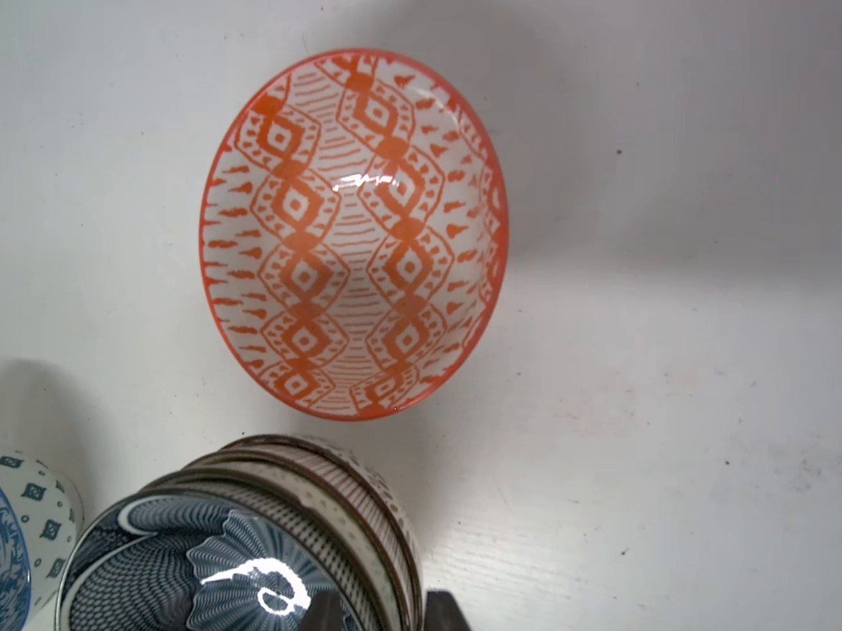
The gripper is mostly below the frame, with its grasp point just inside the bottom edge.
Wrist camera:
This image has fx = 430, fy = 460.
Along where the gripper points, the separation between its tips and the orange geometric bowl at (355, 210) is 13.9cm.
